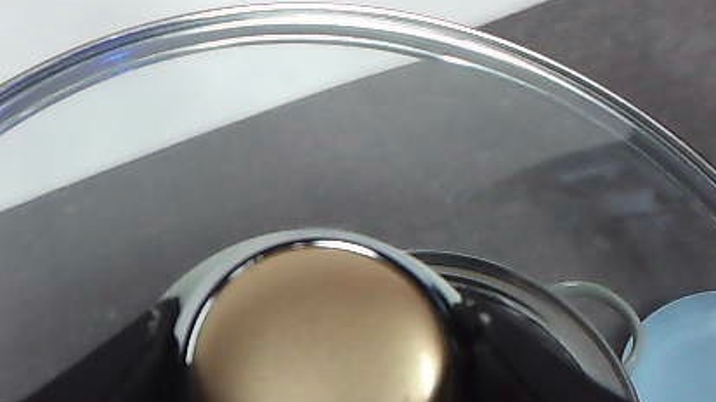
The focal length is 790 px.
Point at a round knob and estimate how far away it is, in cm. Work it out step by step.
Pixel: (323, 368)
Edge pixels: (189, 376), (451, 376)
Size in the image = 451 − 189 = 262 px
True size ≈ 3.7 cm
Depth = focal length × true size ÷ size in the image = 790 × 3.7 ÷ 262 = 11.2 cm
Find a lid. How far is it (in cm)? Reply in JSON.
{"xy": [40, 220], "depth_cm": 76.8}
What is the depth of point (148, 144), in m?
0.815
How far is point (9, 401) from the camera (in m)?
0.618
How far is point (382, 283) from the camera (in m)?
0.114
